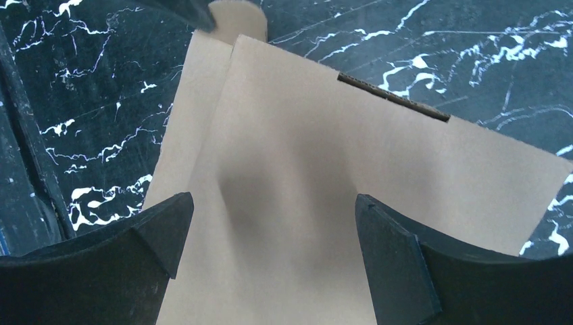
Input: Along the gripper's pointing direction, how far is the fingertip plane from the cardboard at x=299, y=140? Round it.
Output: around 1 inch
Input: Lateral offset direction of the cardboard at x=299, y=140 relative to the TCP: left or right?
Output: right
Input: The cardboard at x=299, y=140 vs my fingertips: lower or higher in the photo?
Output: higher
